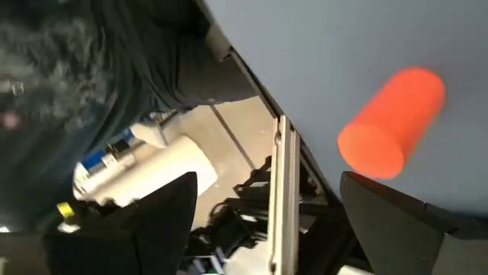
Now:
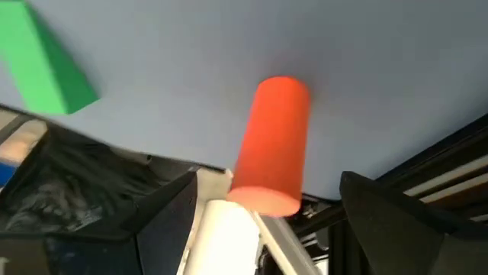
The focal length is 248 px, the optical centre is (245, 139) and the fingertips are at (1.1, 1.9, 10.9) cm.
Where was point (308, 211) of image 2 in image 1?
[317, 189]
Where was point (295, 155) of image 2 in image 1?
[416, 132]
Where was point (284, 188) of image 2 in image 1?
[400, 143]
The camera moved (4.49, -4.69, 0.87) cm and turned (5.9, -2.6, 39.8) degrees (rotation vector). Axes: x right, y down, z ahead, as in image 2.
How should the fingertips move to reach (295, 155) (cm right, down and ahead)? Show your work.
Match in image 1: (416, 132)
Lens distortion: small
With the camera's turn undone = (416, 132) rotated by (-5.9, 2.6, -39.8) degrees = (392, 43)
Parallax in y = 43 − 155 = -112 px
Pixels from centre = 43 − 139 = -96 px
Depth = (focal length × move down − pixels from centre × move ahead) ÷ parallax = (248 × (-4.69) − (-96) × 0.87) ÷ (-112) = (-1163.12 − (-83.52)) ÷ (-112) = -1079.6 ÷ (-112) = 9.6 cm
Right of the camera = (x − centre x) × depth ÷ focal length = (295 − 245) × 9.6 ÷ 248 = 1.9 cm
Down from the camera = (y − centre y) × depth ÷ focal length = (155 − 139) × 9.6 ÷ 248 = 0.6 cm
Offset = (right, down, depth) − fingertips = (1.9, 0.6, 9.6) − (1.1, 1.9, 10.9) = (0.8, -1.3, -1.3) cm
Between the fingers? maybe
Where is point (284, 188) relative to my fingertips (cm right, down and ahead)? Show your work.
Match in image 1: (400, 143)
Lens distortion: small
With the camera's turn undone = (400, 143) rotated by (-5.9, 2.6, -39.8) degrees = (387, 61)
Parallax in y = 61 − 188 = -127 px
Pixels from centre = 61 − 139 = -78 px
Depth = (focal length × move down − pixels from centre × move ahead) ÷ parallax = (248 × (-4.69) − (-78) × 0.87) ÷ (-127) = (-1163.12 − (-67.86)) ÷ (-127) = -1095.26 ÷ (-127) = 8.6 cm
Right of the camera = (x − centre x) × depth ÷ focal length = (284 − 245) × 8.6 ÷ 248 = 1.4 cm
Down from the camera = (y − centre y) × depth ÷ focal length = (188 − 139) × 8.6 ÷ 248 = 1.7 cm
Offset = (right, down, depth) − fingertips = (1.4, 1.7, 8.6) − (1.1, 1.9, 10.9) = (0.3, -0.2, -2.3) cm
Between the fingers? yes
